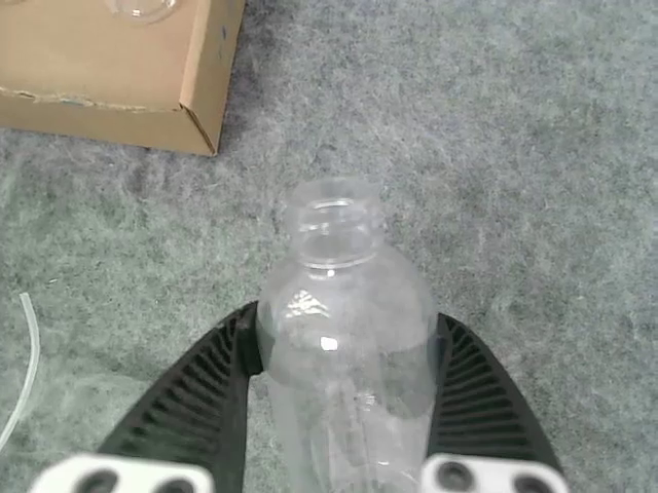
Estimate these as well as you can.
| camera proximity pixel (562, 392) vs pixel (326, 449) | pixel (326, 449) |
| front-most of pixel (528, 458), pixel (589, 353) | pixel (528, 458) |
| pixel (49, 43) observed depth | 23.4 cm |
| range to pixel (103, 98) | 22.9 cm |
| direct distance pixel (589, 353)–pixel (103, 98) | 25.8 cm |
